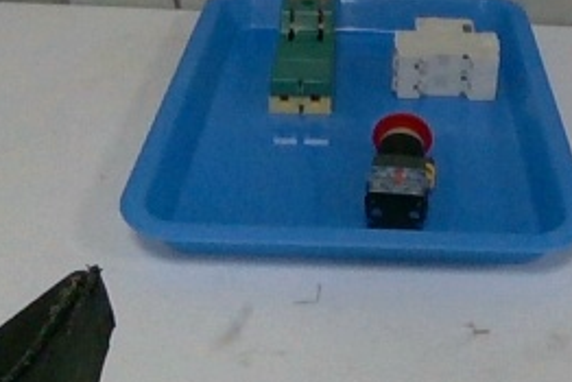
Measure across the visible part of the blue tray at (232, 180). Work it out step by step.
Physical size ~ 25.7 cm
Opposite edges: (158, 117), (564, 131)
Size in pixels = sqrt((564 - 158)**2 + (131 - 117)**2) = 406 px
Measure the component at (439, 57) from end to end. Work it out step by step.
Physical size ~ 7.5 cm
Opposite edges: (394, 56), (498, 59)
Size in pixels = sqrt((498 - 394)**2 + (59 - 56)**2) = 104 px
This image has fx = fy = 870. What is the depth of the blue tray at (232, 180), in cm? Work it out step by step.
Depth = focal length * physical size / size in pixels = 870 * 25.7 / 406 = 55.1 cm
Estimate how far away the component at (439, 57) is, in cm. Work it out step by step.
Depth = focal length * physical size / size in pixels = 870 * 7.5 / 104 = 62.7 cm
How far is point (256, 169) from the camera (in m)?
0.563
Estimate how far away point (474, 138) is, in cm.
60.0
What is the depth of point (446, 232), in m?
0.478
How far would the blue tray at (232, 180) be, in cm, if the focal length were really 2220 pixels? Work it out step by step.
Depth = focal length * physical size / size in pixels = 2220 * 25.7 / 406 = 140.5 cm
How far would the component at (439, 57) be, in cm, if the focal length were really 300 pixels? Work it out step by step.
Depth = focal length * physical size / size in pixels = 300 * 7.5 / 104 = 21.6 cm
